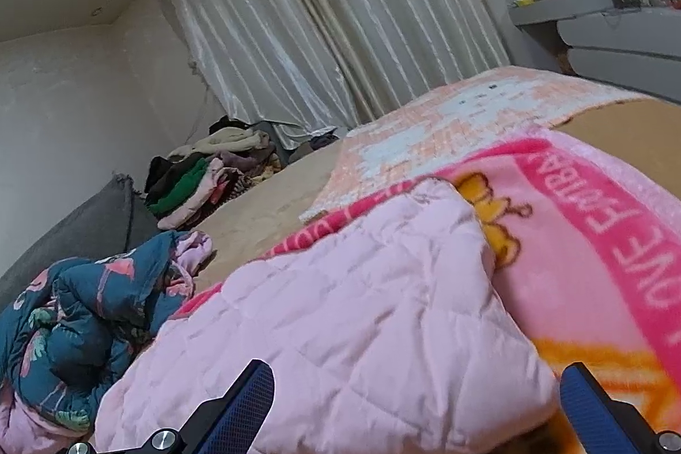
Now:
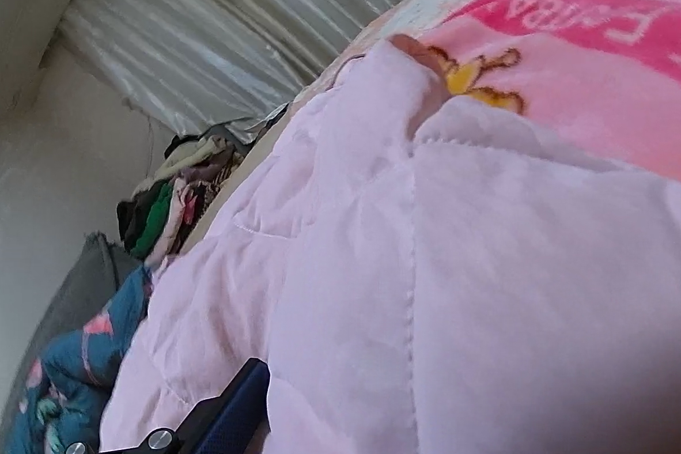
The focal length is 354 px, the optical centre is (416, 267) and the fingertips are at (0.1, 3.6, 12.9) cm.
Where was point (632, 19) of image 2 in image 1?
[607, 215]
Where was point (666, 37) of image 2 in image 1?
[619, 235]
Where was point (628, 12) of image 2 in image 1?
[608, 207]
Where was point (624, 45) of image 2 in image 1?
[592, 232]
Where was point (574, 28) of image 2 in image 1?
[571, 207]
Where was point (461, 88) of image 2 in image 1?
[488, 218]
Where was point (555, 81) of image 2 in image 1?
[542, 241]
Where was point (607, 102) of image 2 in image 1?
[562, 269]
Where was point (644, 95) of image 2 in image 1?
[584, 272]
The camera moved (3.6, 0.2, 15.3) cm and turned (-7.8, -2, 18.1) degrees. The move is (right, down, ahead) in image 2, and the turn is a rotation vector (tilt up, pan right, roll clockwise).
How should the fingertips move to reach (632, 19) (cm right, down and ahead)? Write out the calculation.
Same point in image 1: (607, 215)
Lens distortion: too large to triangulate
Depth ≈ 16.0 cm
Right of the camera ≈ 14.5 cm
Down from the camera ≈ -16.7 cm
From the fingertips = (right, down, depth) − fingertips = (14.5, -16.7, 16.0) − (0.1, 3.6, 12.9) = (14.4, -20.3, 3.1) cm
Between the fingers? no
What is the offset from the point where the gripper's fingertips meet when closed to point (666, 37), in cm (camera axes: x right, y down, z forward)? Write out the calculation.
Same point in image 1: (619, 235)
Lens distortion: too large to triangulate
Depth ≈ 13.6 cm
Right of the camera ≈ 14.9 cm
Down from the camera ≈ -13.7 cm
From the fingertips = (right, down, depth) − fingertips = (14.9, -13.7, 13.6) − (0.1, 3.6, 12.9) = (14.8, -17.3, 0.7) cm
Between the fingers? no
